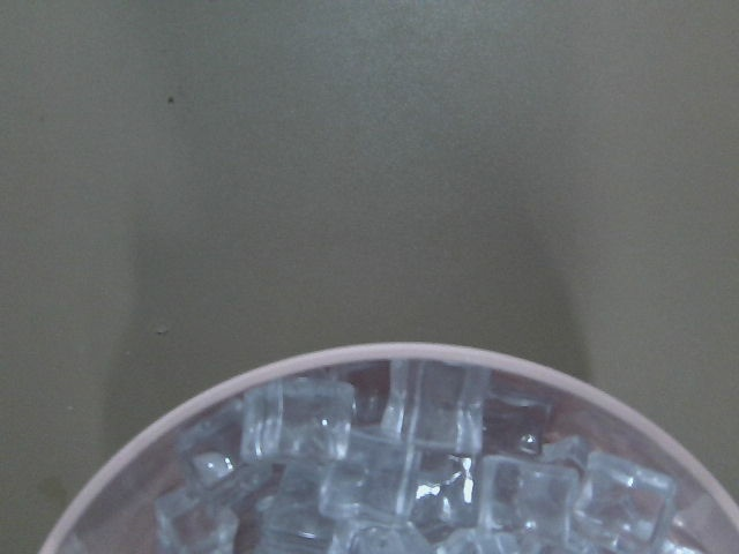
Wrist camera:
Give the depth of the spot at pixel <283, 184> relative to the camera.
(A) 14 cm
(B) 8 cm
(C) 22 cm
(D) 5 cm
(C)
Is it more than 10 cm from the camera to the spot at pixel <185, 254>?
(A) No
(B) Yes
(B)
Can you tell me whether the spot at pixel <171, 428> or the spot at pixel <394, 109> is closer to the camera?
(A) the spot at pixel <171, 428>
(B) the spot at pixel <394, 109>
(A)
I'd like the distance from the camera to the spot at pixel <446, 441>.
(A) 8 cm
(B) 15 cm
(B)
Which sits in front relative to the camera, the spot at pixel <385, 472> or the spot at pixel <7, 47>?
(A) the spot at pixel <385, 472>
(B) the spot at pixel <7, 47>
(A)
